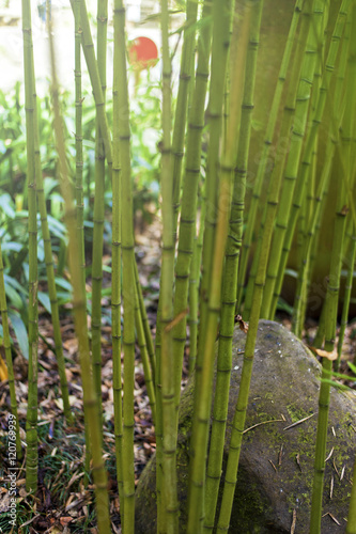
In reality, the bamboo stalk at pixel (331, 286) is 0.02m wide.
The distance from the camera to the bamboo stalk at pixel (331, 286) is 1.32m.
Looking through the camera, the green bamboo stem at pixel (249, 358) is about 1.29m away.
